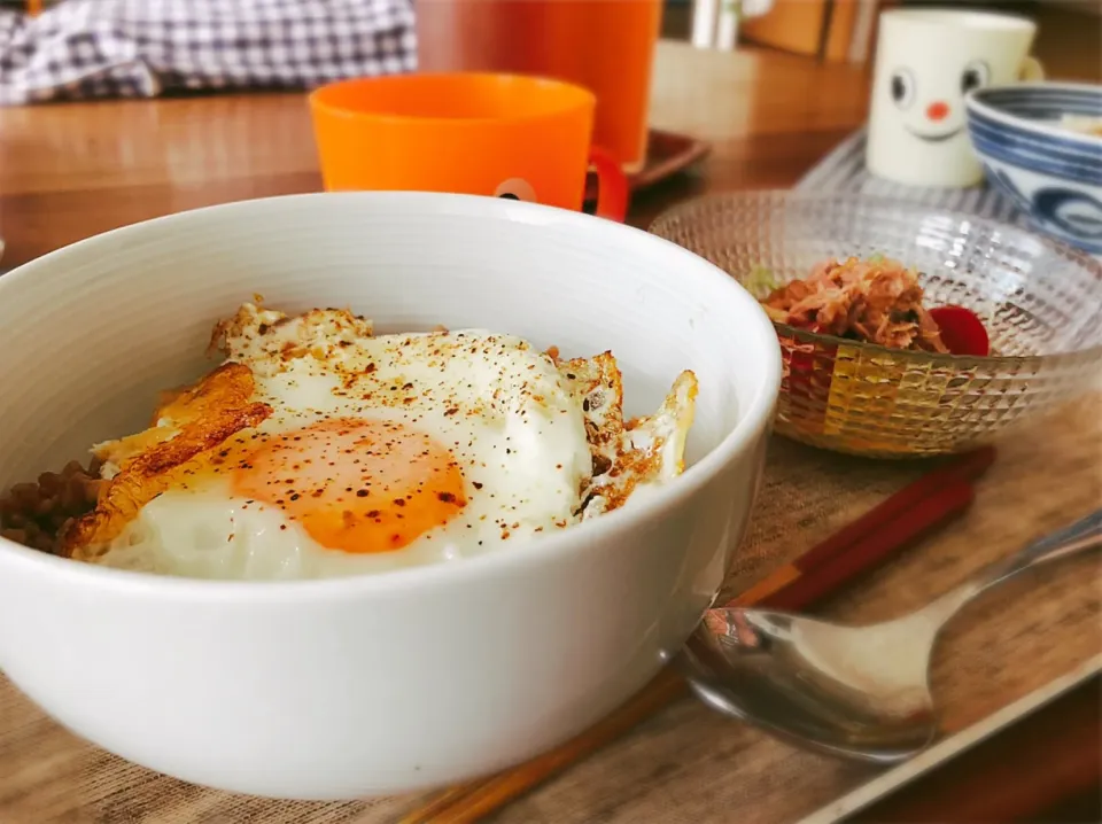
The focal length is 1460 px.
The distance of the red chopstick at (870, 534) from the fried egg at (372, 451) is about 11.6 centimetres.
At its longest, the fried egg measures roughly 13.6 centimetres.
